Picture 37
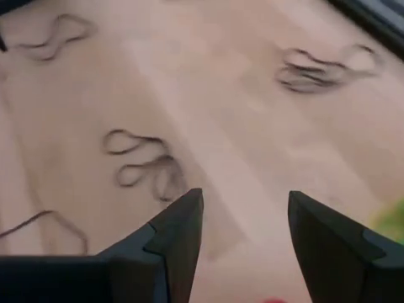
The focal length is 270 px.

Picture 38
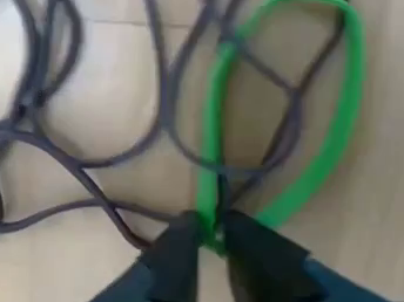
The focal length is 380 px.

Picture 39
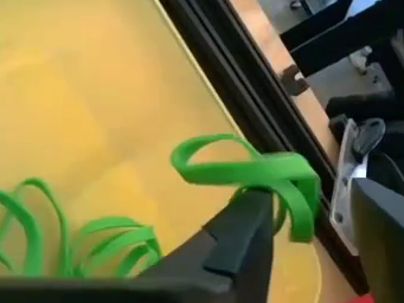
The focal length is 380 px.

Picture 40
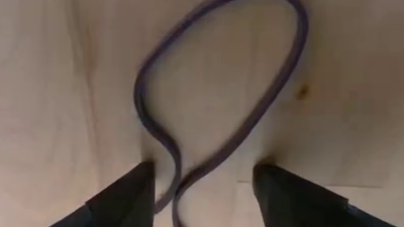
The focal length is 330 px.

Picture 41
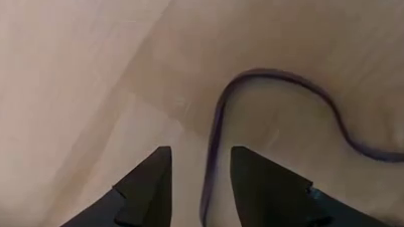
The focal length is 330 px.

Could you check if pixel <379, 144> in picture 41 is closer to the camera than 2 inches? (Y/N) N
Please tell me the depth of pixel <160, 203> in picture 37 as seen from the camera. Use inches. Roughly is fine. 12 inches
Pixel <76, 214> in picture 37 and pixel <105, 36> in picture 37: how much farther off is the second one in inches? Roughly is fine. 5 inches
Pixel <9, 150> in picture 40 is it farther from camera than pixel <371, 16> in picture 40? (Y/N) Y
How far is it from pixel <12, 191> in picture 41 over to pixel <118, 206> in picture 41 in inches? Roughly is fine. 4 inches
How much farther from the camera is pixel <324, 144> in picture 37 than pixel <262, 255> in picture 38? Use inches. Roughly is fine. 9 inches
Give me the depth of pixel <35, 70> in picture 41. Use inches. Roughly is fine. 5 inches
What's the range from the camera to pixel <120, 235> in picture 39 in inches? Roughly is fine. 7 inches
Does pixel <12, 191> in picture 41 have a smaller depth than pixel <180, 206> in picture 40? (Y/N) N
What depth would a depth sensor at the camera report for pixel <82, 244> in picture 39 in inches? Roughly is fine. 7 inches
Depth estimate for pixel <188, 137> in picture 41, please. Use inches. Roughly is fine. 5 inches
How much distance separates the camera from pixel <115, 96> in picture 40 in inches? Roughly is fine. 3 inches
